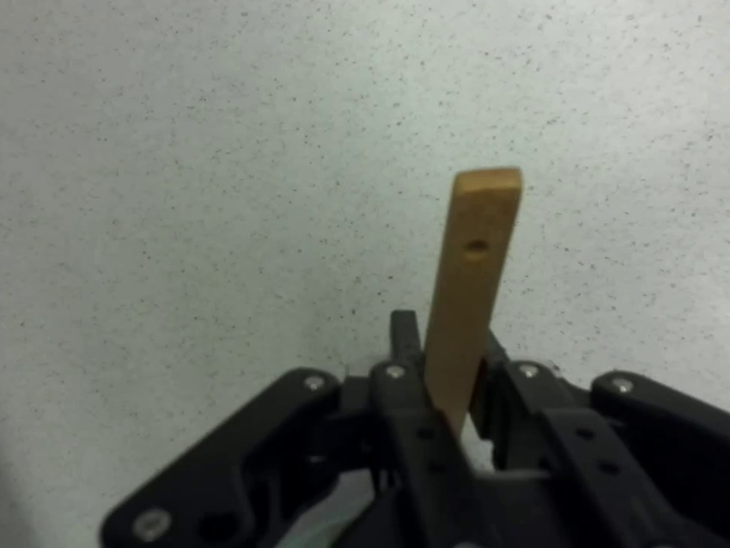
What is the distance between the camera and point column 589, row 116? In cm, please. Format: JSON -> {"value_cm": 27.8}
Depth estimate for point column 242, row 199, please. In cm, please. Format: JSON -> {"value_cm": 31.5}
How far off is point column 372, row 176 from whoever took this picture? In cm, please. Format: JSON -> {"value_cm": 30.0}
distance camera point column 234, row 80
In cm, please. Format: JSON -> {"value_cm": 30.8}
